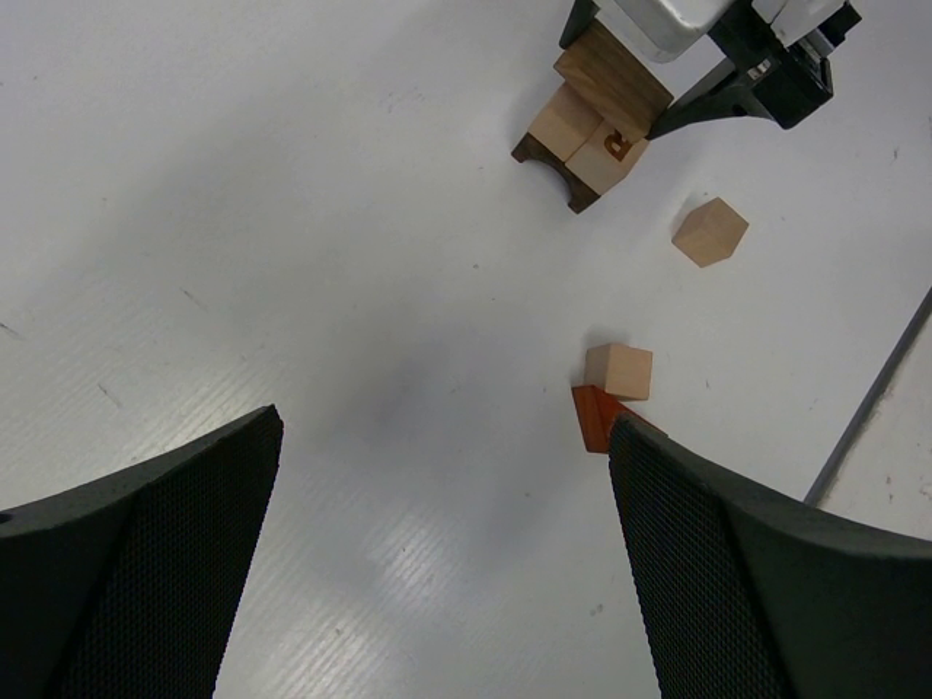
(1) In the camera's view, shifting the gripper which way, left or right, would narrow the sideways gap to the tan cube near 619,370?
[A] left
[B] right
Solution: [B] right
(2) If a tag for the gripper must sit beside it facing away from the tower, should it go on the gripper's right or left side?
[A] right
[B] left
Solution: [B] left
